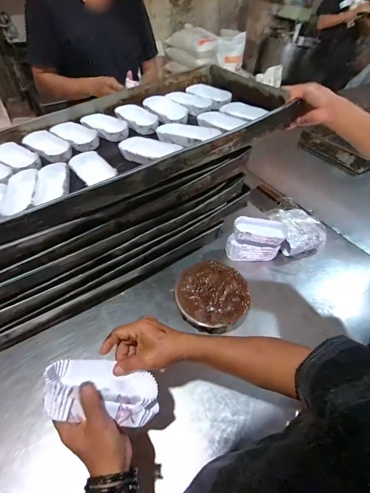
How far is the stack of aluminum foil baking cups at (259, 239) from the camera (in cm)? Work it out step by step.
Endpoints: (227, 239), (285, 239)
Real size ≈ 17.2 cm
Size in the image = 285 - 227 = 58 px
Focal length ≈ 260 px
Distance = focal length × real size / size in the image = 260 × 17.2 / 58 = 77.1 cm
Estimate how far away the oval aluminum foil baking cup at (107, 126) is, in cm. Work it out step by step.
Endpoints: (84, 116), (127, 137)
Real size ≈ 12.0 cm
Size in the image = √((127 - 84)² + (137 - 116)²) = 48 px
Distance = focal length × real size / size in the image = 260 × 12.0 / 48 = 65.0 cm
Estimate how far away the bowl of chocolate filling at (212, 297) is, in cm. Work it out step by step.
Endpoints: (175, 297), (250, 297)
Real size ≈ 19.3 cm
Size in the image = 250 - 175 = 75 px
Distance = focal length × real size / size in the image = 260 × 19.3 / 75 = 66.9 cm
